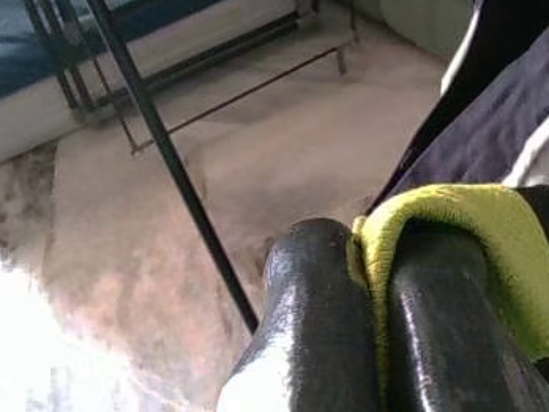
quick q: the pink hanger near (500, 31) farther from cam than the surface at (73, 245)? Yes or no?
I can't tell, because I don't see any pink hanger.
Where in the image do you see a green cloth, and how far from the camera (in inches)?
(524, 258), 3.5 inches
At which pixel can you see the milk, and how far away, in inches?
The camera can't see the milk from here.
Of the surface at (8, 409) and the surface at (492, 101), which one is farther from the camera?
The surface at (8, 409) is the farther one.
